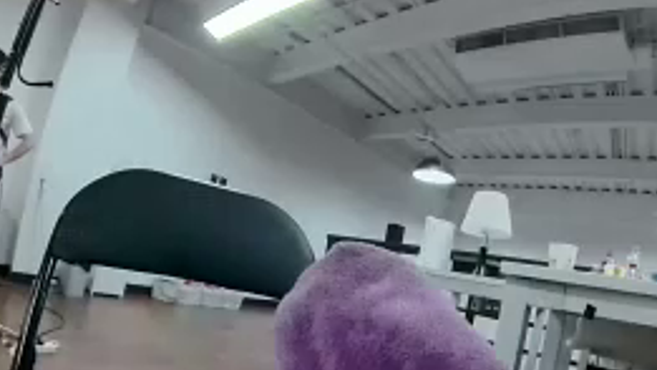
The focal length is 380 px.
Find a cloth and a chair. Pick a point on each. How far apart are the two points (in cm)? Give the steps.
Cloth: at (383, 333), depth ≈ 12.8 cm
Chair: at (169, 230), depth ≈ 59.6 cm
Offset in the image plane ≈ 23.8 cm
Depth offset = 59.6 - 12.8 = 46.8 cm
Straight-line distance = √(offset in the image plane² + depth offset²) = √(23.8² + 46.8²) = 52.5 cm
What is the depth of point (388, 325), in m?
0.129
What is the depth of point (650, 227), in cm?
396.0
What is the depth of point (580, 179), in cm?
452.7
